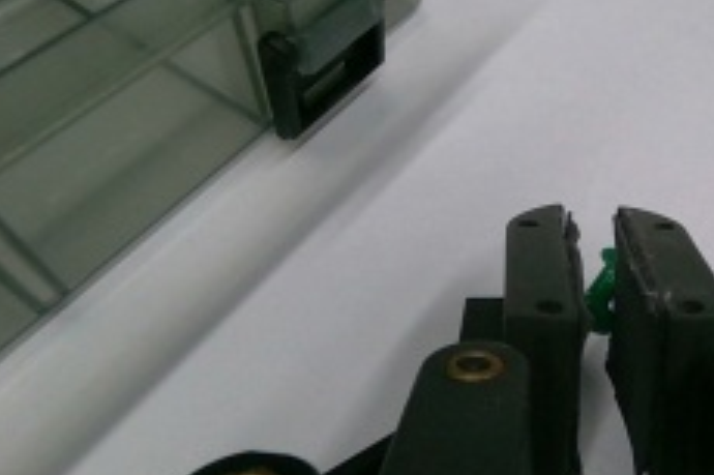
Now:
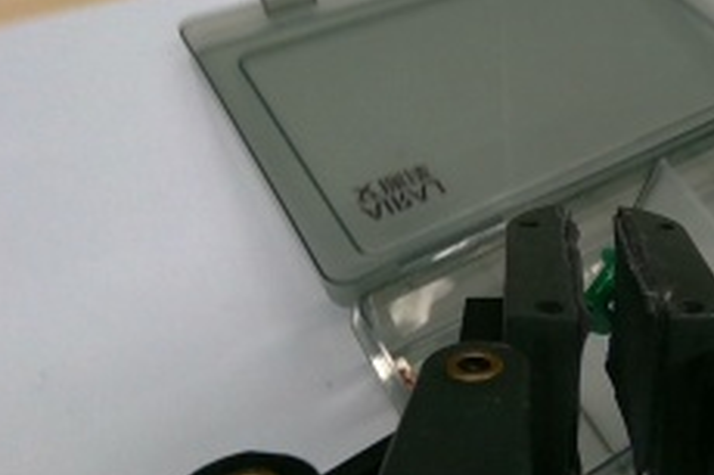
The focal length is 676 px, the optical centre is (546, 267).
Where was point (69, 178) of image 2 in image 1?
out of view
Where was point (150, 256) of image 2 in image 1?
out of view
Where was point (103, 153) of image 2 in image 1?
out of view
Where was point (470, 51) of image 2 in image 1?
out of view
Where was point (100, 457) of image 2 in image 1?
out of view
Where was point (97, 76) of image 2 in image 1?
out of view
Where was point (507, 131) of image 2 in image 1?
out of view
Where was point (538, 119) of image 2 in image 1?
out of view
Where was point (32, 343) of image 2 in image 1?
out of view
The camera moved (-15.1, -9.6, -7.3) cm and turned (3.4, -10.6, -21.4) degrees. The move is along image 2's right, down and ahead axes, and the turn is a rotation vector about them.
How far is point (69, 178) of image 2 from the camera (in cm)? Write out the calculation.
Match in image 1: out of view, so can't triangulate
Estimated depth ≈ 20.9 cm
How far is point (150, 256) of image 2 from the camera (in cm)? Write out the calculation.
Match in image 1: out of view, so can't triangulate
Estimated depth ≈ 20.2 cm
